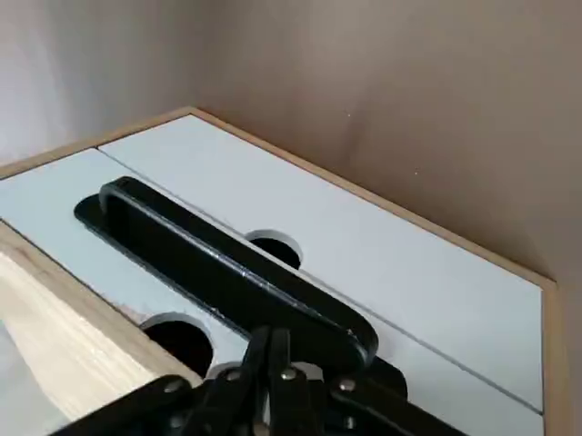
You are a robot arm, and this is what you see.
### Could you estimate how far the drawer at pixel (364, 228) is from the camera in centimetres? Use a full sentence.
The distance between the lens and the drawer at pixel (364, 228) is 25.1 centimetres.

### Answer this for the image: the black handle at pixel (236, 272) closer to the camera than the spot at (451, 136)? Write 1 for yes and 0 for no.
1

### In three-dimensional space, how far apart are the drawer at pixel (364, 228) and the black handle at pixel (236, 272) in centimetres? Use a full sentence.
The segment joining the drawer at pixel (364, 228) and the black handle at pixel (236, 272) has a length of 11.9 centimetres.

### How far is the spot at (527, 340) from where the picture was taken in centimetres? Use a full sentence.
The depth of the spot at (527, 340) is 20.1 centimetres.

